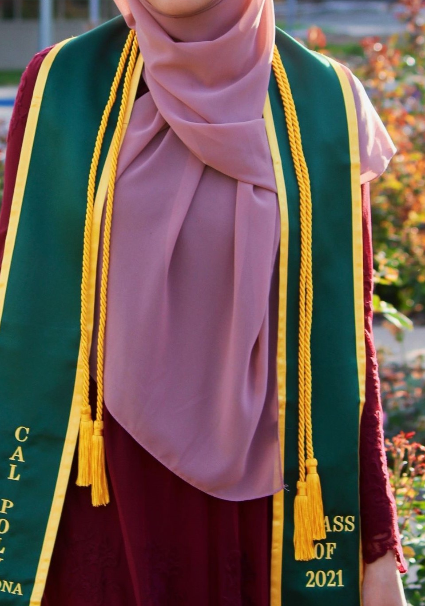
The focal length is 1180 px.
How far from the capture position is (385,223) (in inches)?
202

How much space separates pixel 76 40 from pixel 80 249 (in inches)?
14.1

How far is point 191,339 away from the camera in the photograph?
1741mm

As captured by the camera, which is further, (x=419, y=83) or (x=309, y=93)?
(x=419, y=83)

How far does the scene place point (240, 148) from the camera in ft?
5.69

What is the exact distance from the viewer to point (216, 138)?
1714mm

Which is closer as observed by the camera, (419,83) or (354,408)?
(354,408)

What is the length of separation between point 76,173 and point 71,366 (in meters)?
0.29

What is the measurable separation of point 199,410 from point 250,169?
36cm

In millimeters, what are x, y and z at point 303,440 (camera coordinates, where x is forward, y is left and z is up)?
(1777, -135, -204)

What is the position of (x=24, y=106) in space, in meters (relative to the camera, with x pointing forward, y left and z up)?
(1.83, 0.30, 0.31)

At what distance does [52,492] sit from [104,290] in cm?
31

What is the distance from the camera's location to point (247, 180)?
174 centimetres

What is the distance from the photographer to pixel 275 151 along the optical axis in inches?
70.7

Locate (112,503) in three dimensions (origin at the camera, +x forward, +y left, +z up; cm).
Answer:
(178, 15, -30)

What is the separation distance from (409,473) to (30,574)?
1.35 meters

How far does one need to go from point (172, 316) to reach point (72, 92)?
0.40 m

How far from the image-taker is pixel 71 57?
185cm

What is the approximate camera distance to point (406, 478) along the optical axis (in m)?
2.51

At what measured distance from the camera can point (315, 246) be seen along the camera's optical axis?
178cm
